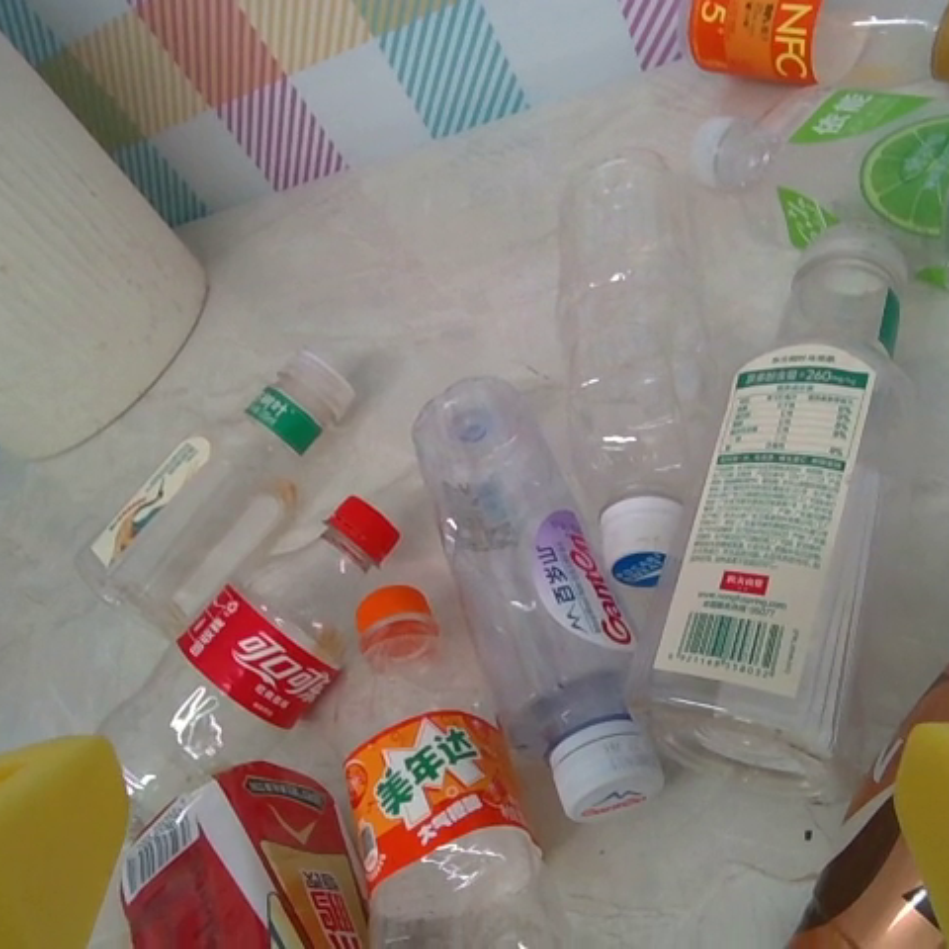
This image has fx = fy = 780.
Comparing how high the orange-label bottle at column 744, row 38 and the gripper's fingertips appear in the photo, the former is higher.
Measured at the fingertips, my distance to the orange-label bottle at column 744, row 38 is 42.9 centimetres.
